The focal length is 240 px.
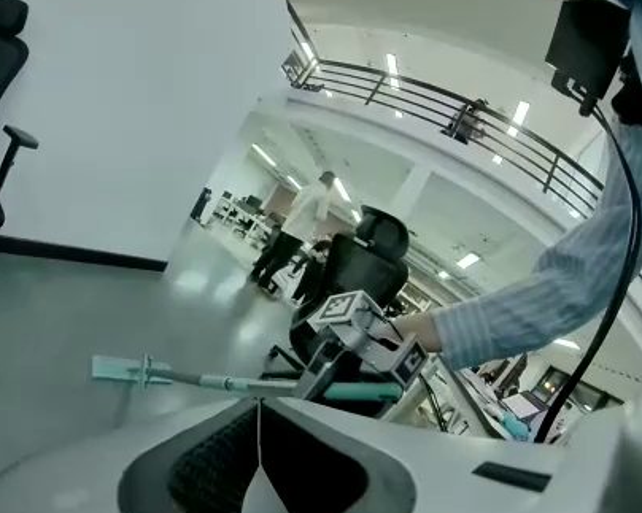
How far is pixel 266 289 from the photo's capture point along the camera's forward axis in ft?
10.262

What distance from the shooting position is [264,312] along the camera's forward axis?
2.471 metres

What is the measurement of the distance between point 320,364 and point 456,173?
10.789 ft

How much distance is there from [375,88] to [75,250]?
168.87 inches

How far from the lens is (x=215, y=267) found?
2.733 metres

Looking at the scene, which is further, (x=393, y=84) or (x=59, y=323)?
(x=393, y=84)

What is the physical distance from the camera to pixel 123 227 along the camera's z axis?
3.981 feet

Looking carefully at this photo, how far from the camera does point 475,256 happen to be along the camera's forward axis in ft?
14.161

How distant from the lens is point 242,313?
2.077 metres

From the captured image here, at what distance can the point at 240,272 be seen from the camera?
10.857 ft

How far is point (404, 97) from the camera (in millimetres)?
3434

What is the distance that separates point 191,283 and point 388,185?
12.170ft

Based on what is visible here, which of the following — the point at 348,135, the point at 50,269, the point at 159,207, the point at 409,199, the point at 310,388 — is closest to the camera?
the point at 310,388

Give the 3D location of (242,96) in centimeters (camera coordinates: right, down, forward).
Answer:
(-48.6, -114.7, 147.8)

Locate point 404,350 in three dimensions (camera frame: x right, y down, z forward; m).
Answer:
(0.102, 0.107, 0.275)

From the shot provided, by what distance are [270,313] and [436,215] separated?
3251mm

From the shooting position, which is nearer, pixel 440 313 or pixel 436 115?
pixel 440 313
